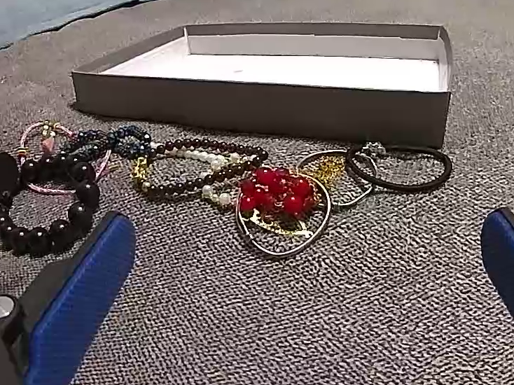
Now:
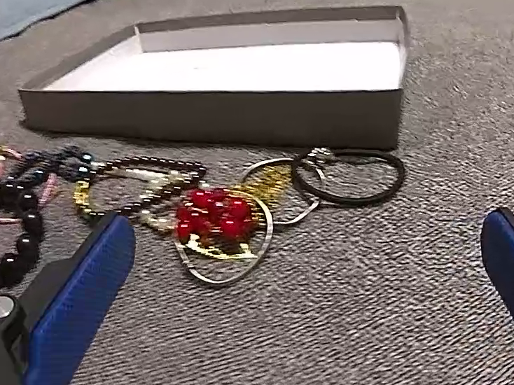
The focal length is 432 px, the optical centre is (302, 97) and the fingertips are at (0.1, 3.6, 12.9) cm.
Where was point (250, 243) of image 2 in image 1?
[307, 222]
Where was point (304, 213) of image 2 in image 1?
[359, 197]
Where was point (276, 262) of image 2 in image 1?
[333, 238]
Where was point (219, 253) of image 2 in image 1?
[278, 229]
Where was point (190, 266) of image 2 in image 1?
[251, 238]
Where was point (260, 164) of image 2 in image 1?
[315, 153]
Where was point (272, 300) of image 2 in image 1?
[329, 272]
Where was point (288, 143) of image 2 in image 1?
[340, 138]
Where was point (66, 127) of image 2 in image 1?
[118, 112]
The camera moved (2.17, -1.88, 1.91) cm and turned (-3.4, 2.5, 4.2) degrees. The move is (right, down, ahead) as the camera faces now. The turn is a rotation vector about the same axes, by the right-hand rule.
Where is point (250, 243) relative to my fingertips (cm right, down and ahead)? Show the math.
Same point in image 1: (307, 222)
Lens distortion: too large to triangulate
Estimated depth ≈ 18.6 cm
Right of the camera ≈ -2.4 cm
Down from the camera ≈ 6.6 cm
From the fingertips = (right, down, depth) − fingertips = (-2.4, 6.6, 18.6) − (0.1, 3.6, 12.9) = (-2.5, 3.0, 5.7) cm
Would closing now pinch that exact spot? no
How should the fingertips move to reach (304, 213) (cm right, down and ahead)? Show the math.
Same point in image 1: (359, 197)
Lens distortion: small
With the camera's turn undone = (359, 197) rotated by (3.4, -2.5, -4.2) degrees = (345, 166)
Parallax in y = 166 − 213 = -47 px
Pixels from centre = 166 − 97 = 69 px
Depth = (focal length × move down − pixels from centre × move ahead) / parallax = (432 × (-1.88) − 69 × 1.91) / (-47) = (-812.16 − 131.79) / (-47) = -943.95 / (-47) = 20.1 cm
Right of the camera ≈ 0.1 cm
Down from the camera ≈ 5.6 cm
From the fingertips = (right, down, depth) − fingertips = (0.1, 5.6, 20.1) − (0.1, 3.6, 12.9) = (0.0, 2.0, 7.2) cm
Would closing now pinch that exact spot? no
